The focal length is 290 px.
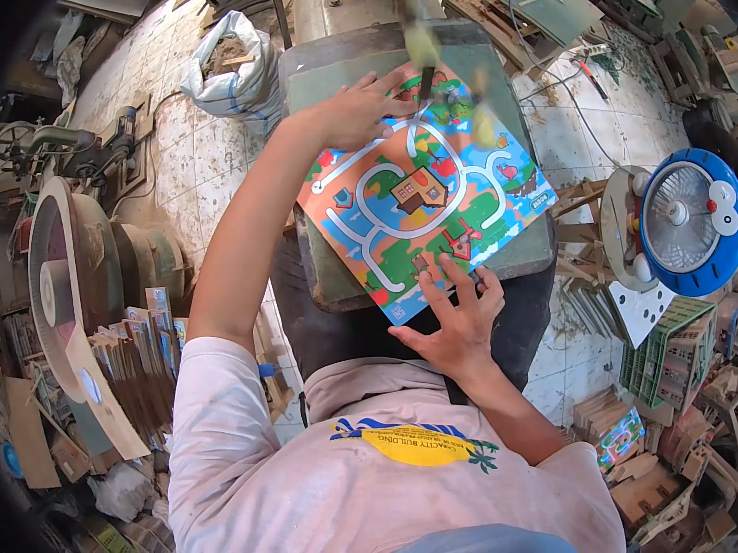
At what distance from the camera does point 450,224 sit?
35.7cm

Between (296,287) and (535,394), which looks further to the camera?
(535,394)

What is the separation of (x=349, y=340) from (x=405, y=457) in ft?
0.881

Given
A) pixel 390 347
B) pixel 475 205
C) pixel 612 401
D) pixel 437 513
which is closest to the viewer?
pixel 437 513

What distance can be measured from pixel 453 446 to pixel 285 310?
405 mm

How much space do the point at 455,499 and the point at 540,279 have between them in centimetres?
36.9

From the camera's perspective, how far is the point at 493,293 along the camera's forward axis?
1.087ft

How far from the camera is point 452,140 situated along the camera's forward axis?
13.53 inches

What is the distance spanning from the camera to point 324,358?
1.621ft

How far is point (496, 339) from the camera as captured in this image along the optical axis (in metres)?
0.420

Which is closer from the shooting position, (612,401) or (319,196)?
(319,196)

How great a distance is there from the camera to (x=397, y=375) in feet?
1.361

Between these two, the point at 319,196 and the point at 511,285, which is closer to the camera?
the point at 319,196

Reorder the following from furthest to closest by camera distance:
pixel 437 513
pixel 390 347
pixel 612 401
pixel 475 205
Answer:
pixel 612 401 > pixel 390 347 > pixel 475 205 > pixel 437 513

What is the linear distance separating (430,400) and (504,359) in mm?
144

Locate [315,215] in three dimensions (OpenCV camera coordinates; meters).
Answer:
(-0.073, -0.082, 0.377)

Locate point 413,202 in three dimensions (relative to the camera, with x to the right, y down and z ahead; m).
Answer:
(0.056, -0.097, 0.359)

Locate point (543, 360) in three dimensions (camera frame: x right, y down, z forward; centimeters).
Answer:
(73.8, 35.8, 100.9)

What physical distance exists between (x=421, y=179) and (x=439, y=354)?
227 mm

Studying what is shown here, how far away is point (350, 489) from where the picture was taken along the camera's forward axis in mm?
192

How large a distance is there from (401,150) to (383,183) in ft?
0.170

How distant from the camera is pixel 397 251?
36.9cm

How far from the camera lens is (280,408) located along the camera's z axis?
0.994 metres
